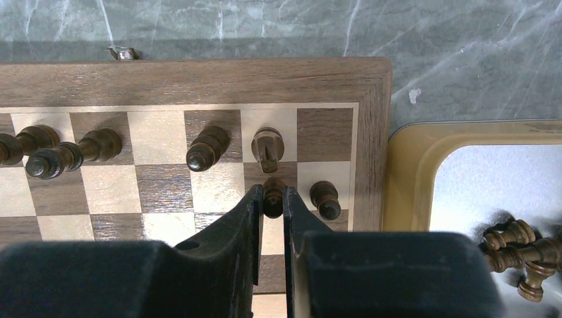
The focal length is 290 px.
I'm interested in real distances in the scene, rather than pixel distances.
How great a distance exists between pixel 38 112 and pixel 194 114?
8.3 centimetres

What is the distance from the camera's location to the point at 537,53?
178mm

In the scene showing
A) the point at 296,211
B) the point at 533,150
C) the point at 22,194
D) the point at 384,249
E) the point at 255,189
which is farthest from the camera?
the point at 533,150

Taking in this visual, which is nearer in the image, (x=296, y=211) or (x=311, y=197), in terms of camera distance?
(x=296, y=211)

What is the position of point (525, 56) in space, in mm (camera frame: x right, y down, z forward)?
(150, -63, 179)

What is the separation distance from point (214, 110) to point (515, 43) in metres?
0.188

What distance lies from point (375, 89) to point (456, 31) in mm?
70

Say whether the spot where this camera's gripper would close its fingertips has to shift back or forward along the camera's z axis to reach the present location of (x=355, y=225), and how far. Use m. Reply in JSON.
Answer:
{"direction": "forward", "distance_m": 0.026}

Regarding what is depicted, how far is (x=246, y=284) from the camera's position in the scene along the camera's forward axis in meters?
0.086

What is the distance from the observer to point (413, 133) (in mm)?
170

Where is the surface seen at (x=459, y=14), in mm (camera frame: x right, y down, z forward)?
(104, -86, 171)

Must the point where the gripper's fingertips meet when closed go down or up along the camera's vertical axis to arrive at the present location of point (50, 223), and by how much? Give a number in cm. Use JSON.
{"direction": "down", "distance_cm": 2.0}

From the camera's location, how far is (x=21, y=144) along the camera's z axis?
0.135m

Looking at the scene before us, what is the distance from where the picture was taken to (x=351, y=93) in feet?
0.511

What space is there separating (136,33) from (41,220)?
0.124 metres

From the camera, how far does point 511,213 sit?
0.203m

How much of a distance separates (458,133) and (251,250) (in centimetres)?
11.7

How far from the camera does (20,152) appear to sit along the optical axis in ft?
0.440

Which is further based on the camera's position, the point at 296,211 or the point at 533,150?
the point at 533,150

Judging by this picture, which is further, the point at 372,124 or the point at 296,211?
the point at 372,124

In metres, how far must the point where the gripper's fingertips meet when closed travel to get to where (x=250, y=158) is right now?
0.027

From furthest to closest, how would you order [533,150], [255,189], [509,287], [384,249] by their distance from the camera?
1. [509,287]
2. [533,150]
3. [255,189]
4. [384,249]

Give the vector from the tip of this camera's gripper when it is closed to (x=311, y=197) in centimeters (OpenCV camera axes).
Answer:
(2.0, 0.4, 1.6)

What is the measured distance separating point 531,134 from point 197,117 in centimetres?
17.0

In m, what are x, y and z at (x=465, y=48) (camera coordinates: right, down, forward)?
(0.111, -0.068, 0.176)

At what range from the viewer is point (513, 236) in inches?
7.69

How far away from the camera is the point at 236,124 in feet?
0.518
